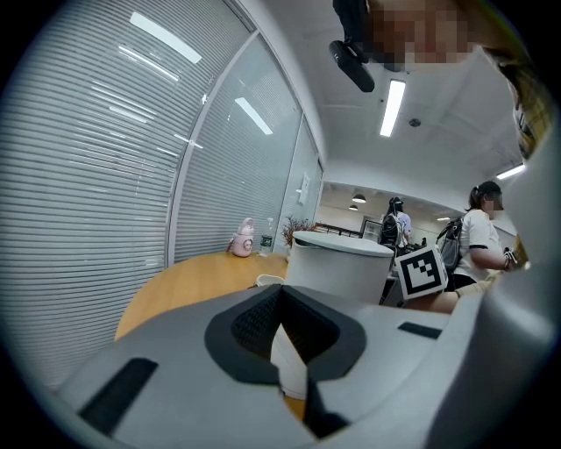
> depth from camera for the pink bottle at x=242, y=237
65.9 centimetres.
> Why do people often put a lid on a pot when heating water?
A lid keeps heat and steam in, so the water boils sooner.
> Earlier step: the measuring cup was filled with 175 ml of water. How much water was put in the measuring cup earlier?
The measuring cup was filled with 175 ml of water.
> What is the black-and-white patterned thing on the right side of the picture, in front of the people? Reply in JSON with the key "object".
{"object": "square fiducial marker"}
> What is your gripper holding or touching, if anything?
Nothing that I can see
> In this picture, how far from the camera is the point at x=296, y=199?
186.9 centimetres.
> From the camera's viewpoint, is the point at x=379, y=208 closer in than the point at x=232, y=173?
Nope.
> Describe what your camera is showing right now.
A wide-angle view of a bright indoor room shows a gripper in the foreground, a wooden surface with a few items beside glass panels with blinds, and people on the right.
